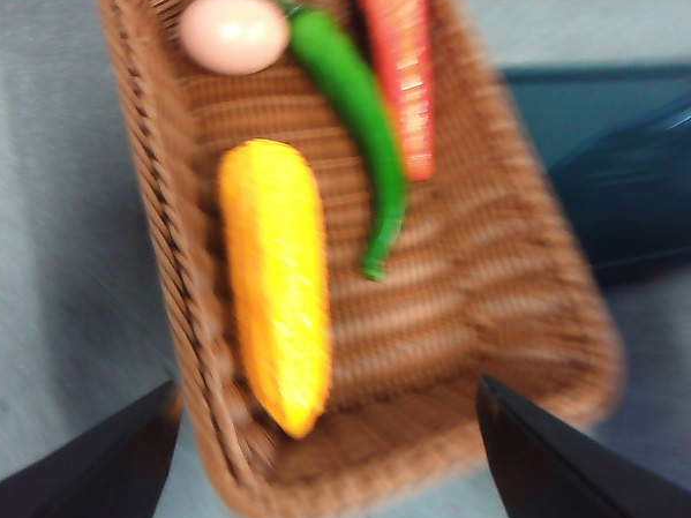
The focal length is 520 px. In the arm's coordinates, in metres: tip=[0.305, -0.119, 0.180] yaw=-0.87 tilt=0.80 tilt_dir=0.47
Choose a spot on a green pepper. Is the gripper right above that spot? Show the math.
Green pepper: pixel (323, 47)
Spot straight below the gripper: (274, 442)
Error right in the image ≈ 0.018 m
Error up in the image ≈ 0.211 m
Image right, in the arm's axes = (cos(yaw), sin(yaw)) = (cos(-0.87), sin(-0.87)) = (0.645, -0.764)
Image up, in the arm's axes = (-sin(yaw), cos(yaw)) = (0.764, 0.645)
Move = error right · image right + error up · image up = 0.018 · (0.645, -0.764) + 0.211 · (0.764, 0.645) = (0.173, 0.122) m
New position = tip + move = (0.305, -0.119) + (0.173, 0.122) = (0.478, 0.003) m
Distance to move = √(0.173² + 0.122²) = 0.212 m
Lined up (within 0.02 m)? 0.212 ≥ 0.02, so no
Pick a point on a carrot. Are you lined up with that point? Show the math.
Carrot: pixel (397, 17)
Spot straight below the gripper: (274, 442)
Error right in the image ≈ 0.056 m
Error up in the image ≈ 0.223 m
Image right, in the arm's axes = (cos(yaw), sin(yaw)) = (cos(-0.87), sin(-0.87)) = (0.645, -0.764)
Image up, in the arm's axes = (-sin(yaw), cos(yaw)) = (0.764, 0.645)
Move = error right · image right + error up · image up = 0.056 · (0.645, -0.764) + 0.223 · (0.764, 0.645) = (0.206, 0.101) m
New position = tip + move = (0.305, -0.119) + (0.206, 0.101) = (0.511, -0.018) m
Distance to move = √(0.206² + 0.101²) = 0.229 m
Lined up (within 0.02 m)? 0.229 ≥ 0.02, so no
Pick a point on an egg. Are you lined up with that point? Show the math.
Egg: pixel (233, 30)
Spot straight below the gripper: (274, 442)
Error right in the image ≈ -0.032 m
Error up in the image ≈ 0.206 m
Image right, in the arm's axes = (cos(yaw), sin(yaw)) = (cos(-0.87), sin(-0.87)) = (0.645, -0.764)
Image up, in the arm's axes = (-sin(yaw), cos(yaw)) = (0.764, 0.645)
Move = error right · image right + error up · image up = -0.032 · (0.645, -0.764) + 0.206 · (0.764, 0.645) = (0.137, 0.157) m
New position = tip + move = (0.305, -0.119) + (0.137, 0.157) = (0.442, 0.038) m
Distance to move = √(0.137² + 0.157²) = 0.208 m
Lined up (within 0.02 m)? 0.208 ≥ 0.02, so no
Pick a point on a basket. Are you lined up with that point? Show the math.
Basket: pixel (487, 290)
Spot straight below the gripper: (274, 442)
Error right in the image ≈ 0.114 m
Error up in the image ≈ 0.081 m
Image right, in the arm's axes = (cos(yaw), sin(yaw)) = (cos(-0.87), sin(-0.87)) = (0.645, -0.764)
Image up, in the arm's axes = (-sin(yaw), cos(yaw)) = (0.764, 0.645)
Move = error right · image right + error up · image up = 0.114 · (0.645, -0.764) + 0.081 · (0.764, 0.645) = (0.135, -0.035) m
New position = tip + move = (0.305, -0.119) + (0.135, -0.035) = (0.440, -0.154) m
Distance to move = √(0.135² + (-0.035)²) = 0.139 m
Lined up (within 0.02 m)? 0.139 ≥ 0.02, so no
